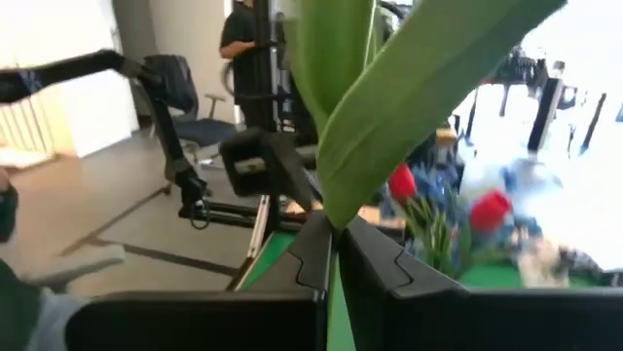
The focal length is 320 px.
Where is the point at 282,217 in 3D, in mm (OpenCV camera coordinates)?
(-73, 122, 849)

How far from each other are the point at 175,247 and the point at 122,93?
114.27 inches

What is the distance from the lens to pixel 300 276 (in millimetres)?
62

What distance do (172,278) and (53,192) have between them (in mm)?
1866

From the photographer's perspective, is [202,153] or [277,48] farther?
[202,153]

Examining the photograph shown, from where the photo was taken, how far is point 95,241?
7.087 feet

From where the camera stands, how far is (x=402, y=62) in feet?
0.22

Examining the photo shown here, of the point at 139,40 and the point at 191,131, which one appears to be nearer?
the point at 191,131

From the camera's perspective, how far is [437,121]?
7.2 centimetres

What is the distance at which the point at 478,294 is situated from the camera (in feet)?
0.11

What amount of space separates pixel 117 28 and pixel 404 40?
483.8 cm

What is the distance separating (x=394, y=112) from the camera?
7.1 cm

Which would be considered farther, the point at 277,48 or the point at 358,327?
the point at 277,48

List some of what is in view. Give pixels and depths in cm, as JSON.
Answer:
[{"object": "stem", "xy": [331, 209], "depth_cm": 8.9}]

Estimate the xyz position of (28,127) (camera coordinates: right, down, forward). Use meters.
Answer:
(-3.045, -0.484, 3.375)

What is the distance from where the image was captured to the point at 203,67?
3.83 metres

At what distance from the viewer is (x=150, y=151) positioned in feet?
12.40

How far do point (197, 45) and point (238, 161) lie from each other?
4.01m
